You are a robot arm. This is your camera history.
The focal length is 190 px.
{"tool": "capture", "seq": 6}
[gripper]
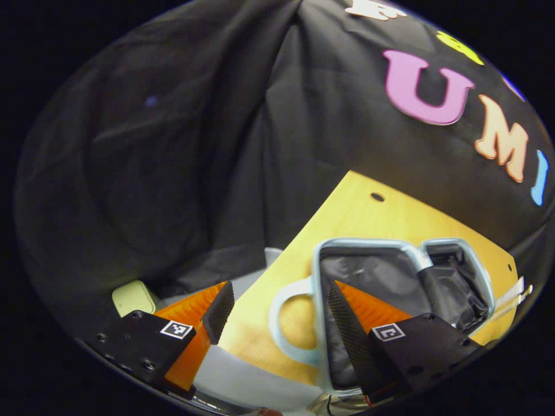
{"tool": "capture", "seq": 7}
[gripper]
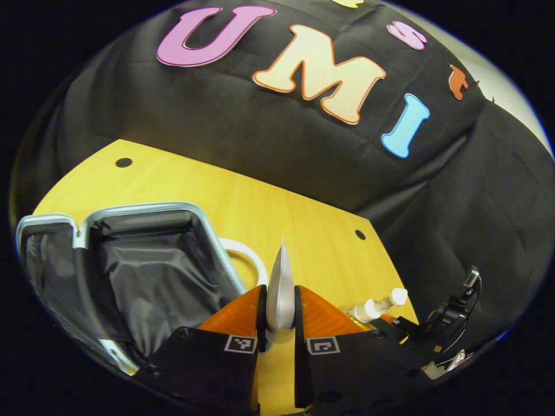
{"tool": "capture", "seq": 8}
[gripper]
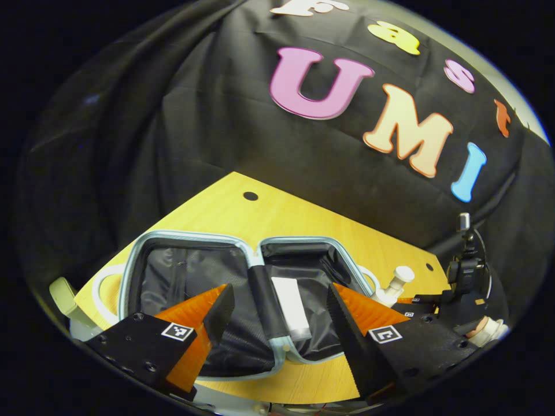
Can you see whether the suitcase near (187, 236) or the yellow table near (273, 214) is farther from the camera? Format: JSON {"value": "yellow table"}
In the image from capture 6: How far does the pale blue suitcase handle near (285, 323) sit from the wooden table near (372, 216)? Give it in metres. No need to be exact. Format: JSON {"value_m": 0.40}
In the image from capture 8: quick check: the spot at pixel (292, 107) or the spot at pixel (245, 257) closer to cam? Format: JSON {"value": "spot at pixel (245, 257)"}
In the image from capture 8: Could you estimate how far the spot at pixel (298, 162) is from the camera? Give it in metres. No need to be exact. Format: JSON {"value_m": 0.66}
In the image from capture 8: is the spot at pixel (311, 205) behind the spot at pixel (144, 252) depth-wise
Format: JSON {"value": true}
